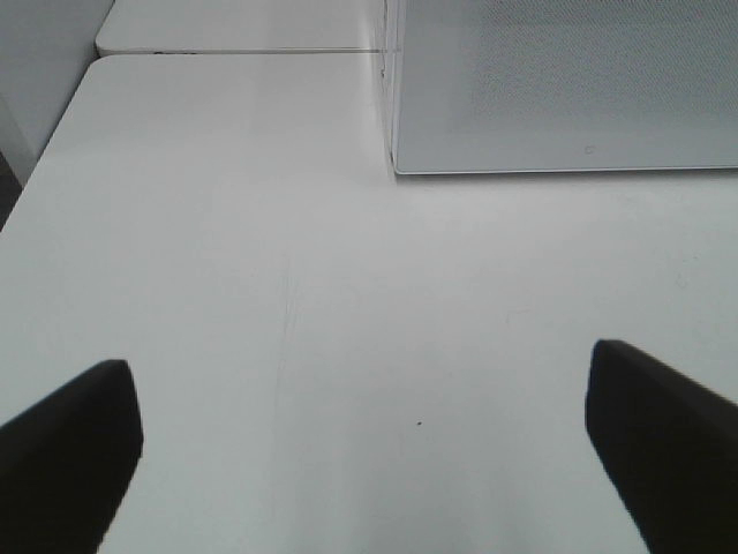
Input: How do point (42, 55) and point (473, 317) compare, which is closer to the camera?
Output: point (473, 317)
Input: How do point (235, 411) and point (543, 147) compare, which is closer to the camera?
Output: point (235, 411)
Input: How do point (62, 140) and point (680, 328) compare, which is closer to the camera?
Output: point (680, 328)
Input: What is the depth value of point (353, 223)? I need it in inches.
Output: ~19.8 in
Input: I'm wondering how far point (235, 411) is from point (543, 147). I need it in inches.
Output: ~13.4 in
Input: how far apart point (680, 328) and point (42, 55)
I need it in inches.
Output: ~25.3 in
